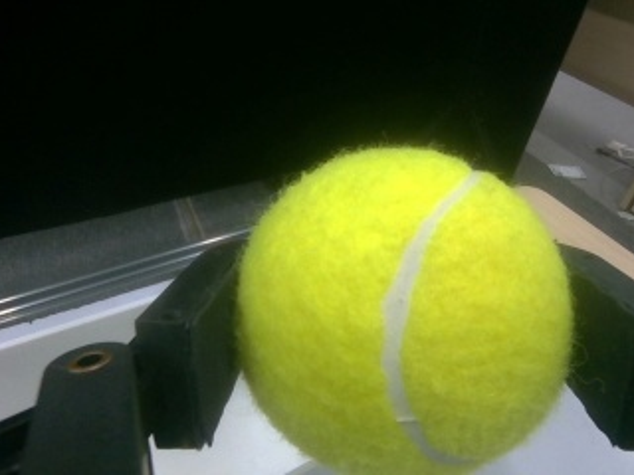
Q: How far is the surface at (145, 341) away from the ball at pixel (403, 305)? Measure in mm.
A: 40 millimetres
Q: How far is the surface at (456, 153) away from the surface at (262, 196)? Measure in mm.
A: 676 millimetres
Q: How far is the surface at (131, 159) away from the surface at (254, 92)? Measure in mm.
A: 357 millimetres
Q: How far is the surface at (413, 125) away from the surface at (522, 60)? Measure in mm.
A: 380 millimetres
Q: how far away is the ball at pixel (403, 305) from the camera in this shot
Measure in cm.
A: Roughly 6.4 centimetres from the viewpoint.
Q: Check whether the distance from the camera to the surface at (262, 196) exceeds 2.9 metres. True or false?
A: false
